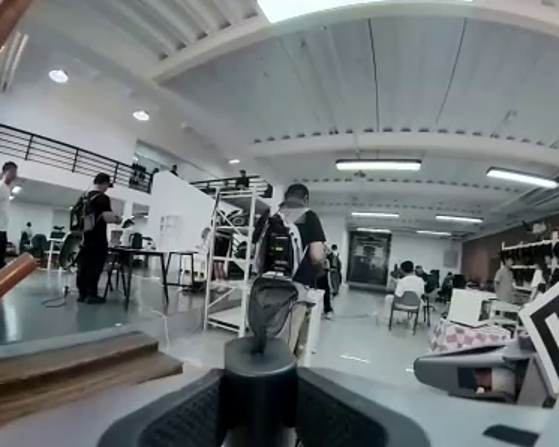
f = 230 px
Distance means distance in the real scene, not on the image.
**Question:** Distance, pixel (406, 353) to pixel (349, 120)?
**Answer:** Roughly 3.11 m.

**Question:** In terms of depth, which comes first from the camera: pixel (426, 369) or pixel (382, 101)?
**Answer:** The nearer one is pixel (426, 369).

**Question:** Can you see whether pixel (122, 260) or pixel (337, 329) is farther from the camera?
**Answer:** It would be pixel (337, 329).

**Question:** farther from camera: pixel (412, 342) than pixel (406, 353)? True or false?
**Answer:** true

